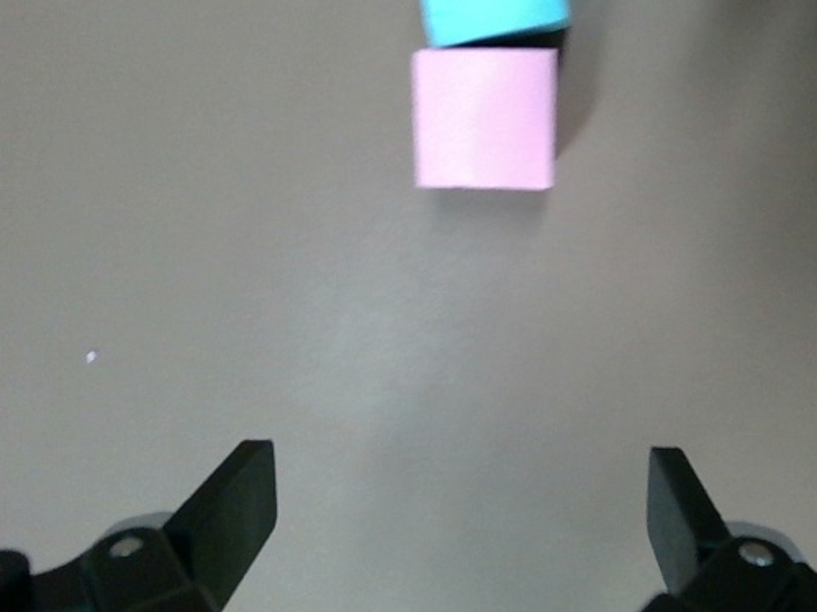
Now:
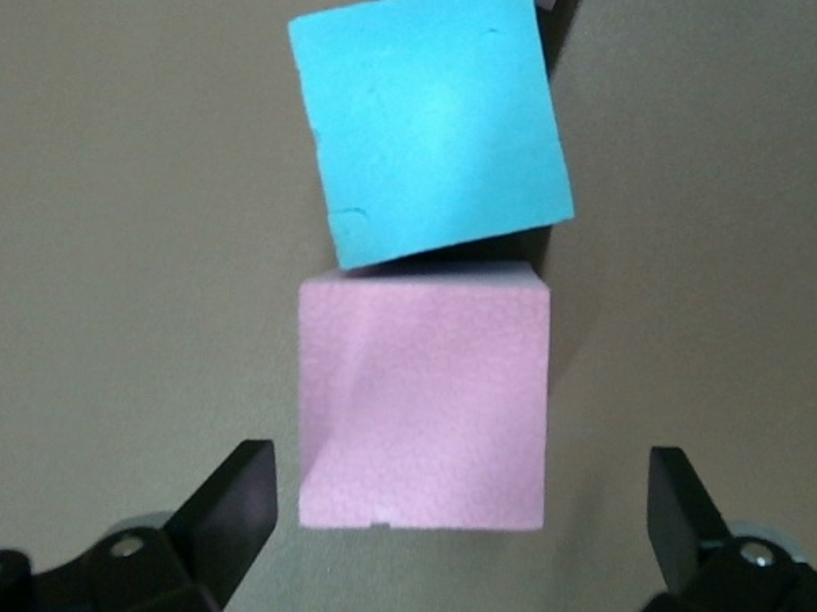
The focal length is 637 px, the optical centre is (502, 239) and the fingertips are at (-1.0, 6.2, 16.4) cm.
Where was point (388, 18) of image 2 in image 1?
out of view
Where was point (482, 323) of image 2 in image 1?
[513, 73]
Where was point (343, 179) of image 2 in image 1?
out of view
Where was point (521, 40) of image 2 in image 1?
out of view
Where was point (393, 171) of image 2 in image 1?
out of view
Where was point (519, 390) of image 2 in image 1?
[534, 109]
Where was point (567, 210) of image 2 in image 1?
[563, 13]
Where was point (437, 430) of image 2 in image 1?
[491, 131]
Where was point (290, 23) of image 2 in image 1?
out of view
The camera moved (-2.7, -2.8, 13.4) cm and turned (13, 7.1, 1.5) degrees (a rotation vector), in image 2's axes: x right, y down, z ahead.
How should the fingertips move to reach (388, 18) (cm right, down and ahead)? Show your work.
In image 1: out of view, so can't triangulate
Depth by eye ~ 15.1 cm
Right of the camera = (x - centre x) * depth / focal length = (388 - 502) * 15.1 / 637 = -2.7 cm
Down from the camera = (y - centre y) * depth / focal length = (18 - 239) * 15.1 / 637 = -5.2 cm
Offset = (right, down, depth) - fingertips = (-2.7, -5.2, 15.1) - (-1.0, 6.2, 16.4) = (-1.7, -11.4, -1.3) cm
Between the fingers? no
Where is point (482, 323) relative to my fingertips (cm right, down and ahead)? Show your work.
In image 1: (513, 73)
Lens distortion: small
Without the rotation = (513, 73) rotated by (-13, -7.1, -1.5) degrees = (432, 222)
Shift in y = 222 - 323 = -101 px
Pixels from centre = 222 - 239 = -17 px
Depth = (focal length * move down - pixels from centre * move ahead) / shift = (637 * (-2.8) - (-17) * 13.4) / (-101) = (-1783.6 - (-227.8)) / (-101) = -1555.8 / (-101) = 15.4 cm
Right of the camera = (x - centre x) * depth / focal length = (482 - 502) * 15.4 / 637 = -0.5 cm
Down from the camera = (y - centre y) * depth / focal length = (323 - 239) * 15.4 / 637 = 2.0 cm
Offset = (right, down, depth) - fingertips = (-0.5, 2.0, 15.4) - (-1.0, 6.2, 16.4) = (0.5, -4.2, -1.0) cm
Between the fingers? no
